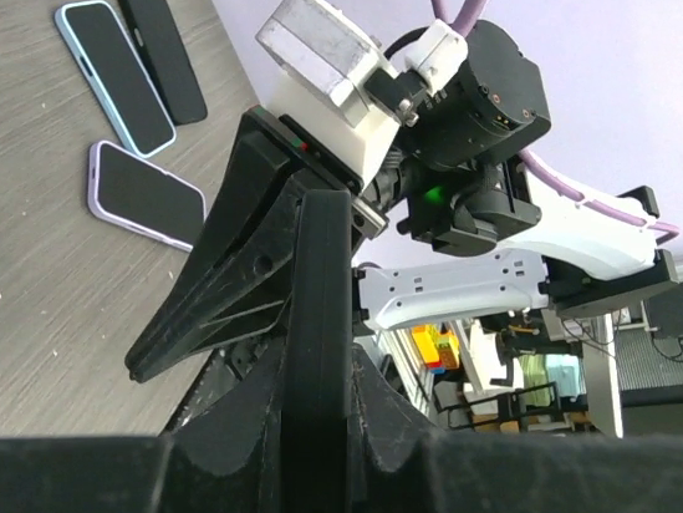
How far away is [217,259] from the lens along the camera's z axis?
0.238m

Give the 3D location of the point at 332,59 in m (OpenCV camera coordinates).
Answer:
(-0.003, -0.068, 0.187)

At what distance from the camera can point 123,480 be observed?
31 millimetres

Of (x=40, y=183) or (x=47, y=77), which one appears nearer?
(x=40, y=183)

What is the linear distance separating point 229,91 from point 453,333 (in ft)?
2.776

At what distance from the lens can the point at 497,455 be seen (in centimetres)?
3.3

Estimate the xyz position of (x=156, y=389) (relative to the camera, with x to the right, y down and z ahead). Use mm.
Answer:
(-176, 126, 500)

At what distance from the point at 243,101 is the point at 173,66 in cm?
16.2

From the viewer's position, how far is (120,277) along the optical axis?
19.28 inches

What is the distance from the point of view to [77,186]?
1.535 feet

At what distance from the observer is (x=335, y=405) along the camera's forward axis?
0.303ft

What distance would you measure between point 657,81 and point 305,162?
673 mm

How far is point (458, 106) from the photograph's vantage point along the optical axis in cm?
25.3

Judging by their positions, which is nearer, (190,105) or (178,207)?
(178,207)

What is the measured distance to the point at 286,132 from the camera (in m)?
0.236

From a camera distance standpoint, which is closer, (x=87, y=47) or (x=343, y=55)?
(x=343, y=55)

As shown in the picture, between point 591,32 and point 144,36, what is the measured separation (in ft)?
1.795

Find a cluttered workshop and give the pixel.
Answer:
(492,385)
